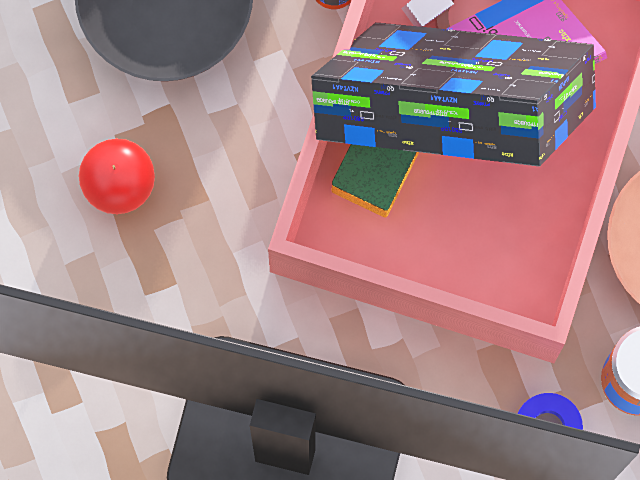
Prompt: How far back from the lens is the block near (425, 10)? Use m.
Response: 2.82 m

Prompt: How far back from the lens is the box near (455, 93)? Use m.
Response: 2.63 m

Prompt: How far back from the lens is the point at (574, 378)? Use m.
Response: 2.81 m

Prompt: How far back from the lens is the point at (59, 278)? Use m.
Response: 2.83 m

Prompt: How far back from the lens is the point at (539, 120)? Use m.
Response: 2.61 m

